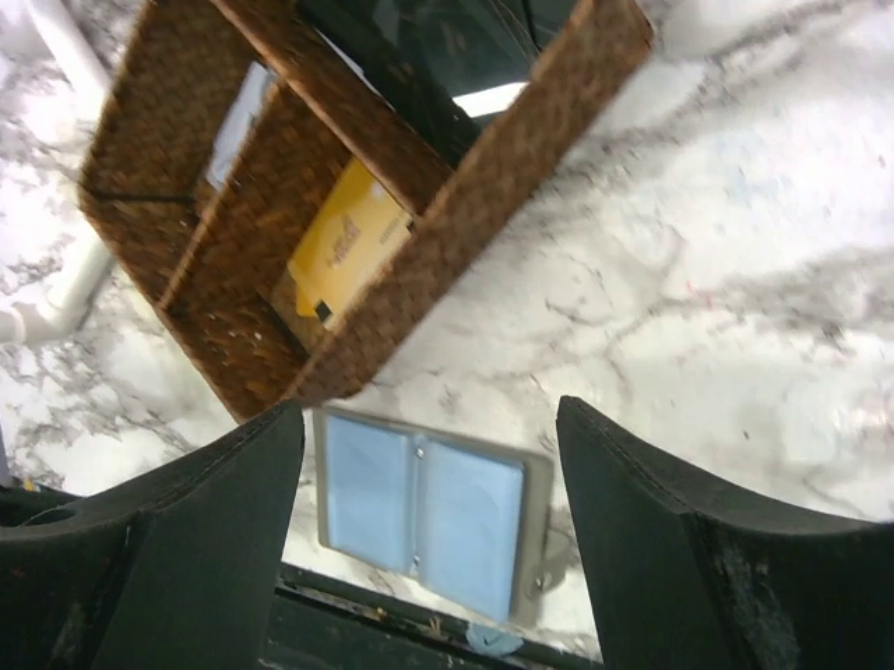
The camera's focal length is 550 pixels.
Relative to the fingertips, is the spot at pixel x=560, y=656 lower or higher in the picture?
Lower.
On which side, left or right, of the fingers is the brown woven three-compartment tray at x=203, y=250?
Left.
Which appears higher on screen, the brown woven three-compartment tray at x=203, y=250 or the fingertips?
The brown woven three-compartment tray at x=203, y=250.
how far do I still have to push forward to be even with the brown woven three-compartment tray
~5.4 inches.
